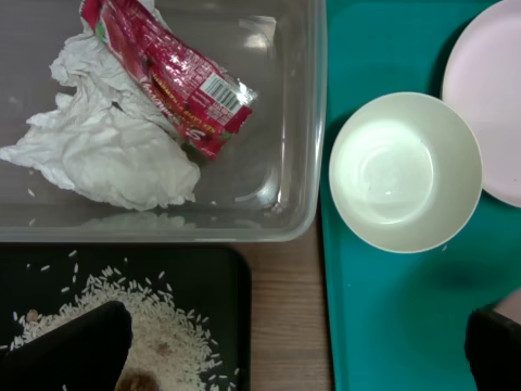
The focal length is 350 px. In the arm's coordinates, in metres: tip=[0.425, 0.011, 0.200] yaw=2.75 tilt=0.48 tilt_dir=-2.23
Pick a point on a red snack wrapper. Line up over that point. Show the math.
Red snack wrapper: at (174, 74)
Where the gripper would land: (264, 238)
Offset right in the image ≈ -0.067 m
Offset up in the image ≈ 0.121 m
Image right, in the arm's axes = (cos(yaw), sin(yaw)) = (cos(2.75), sin(2.75)) = (-0.924, 0.382)
Image up, in the arm's axes = (-sin(yaw), cos(yaw)) = (-0.382, -0.924)
Move = offset right * image right + offset up * image up = -0.067 * (-0.924, 0.382) + 0.121 * (-0.382, -0.924) = (0.016, -0.137) m
Target = tip + move = (0.425, 0.011) + (0.016, -0.137) = (0.441, -0.126) m
Length of the move = sqrt(0.016^2 + (-0.137)^2) = 0.138 m
Lined up to begin with (within 0.02 m)? 0.138 >= 0.02, so no
